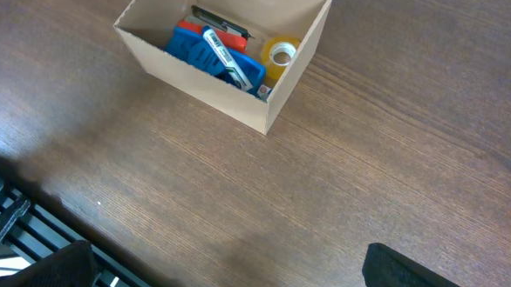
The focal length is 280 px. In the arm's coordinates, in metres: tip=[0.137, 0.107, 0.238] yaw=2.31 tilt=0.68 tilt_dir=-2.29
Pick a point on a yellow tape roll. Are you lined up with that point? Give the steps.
Yellow tape roll: pixel (280, 47)
Where the gripper would land if lowered vertically: (249, 231)
Offset right in the image ≈ 0.044 m
Offset up in the image ≈ 0.235 m
Image right, in the arm's axes = (cos(yaw), sin(yaw)) = (cos(2.31), sin(2.31)) = (-0.674, 0.739)
Image up, in the arm's axes = (-sin(yaw), cos(yaw)) = (-0.739, -0.674)
Move = offset right * image right + offset up * image up = 0.044 * (-0.674, 0.739) + 0.235 * (-0.739, -0.674) = (-0.203, -0.126) m
Goal = tip + move = (0.137, 0.107) + (-0.203, -0.126) = (-0.066, -0.019) m
Distance to move = sqrt((-0.203)^2 + (-0.126)^2) = 0.239 m
Lined up (within 0.02 m)? 0.239 >= 0.02, so no
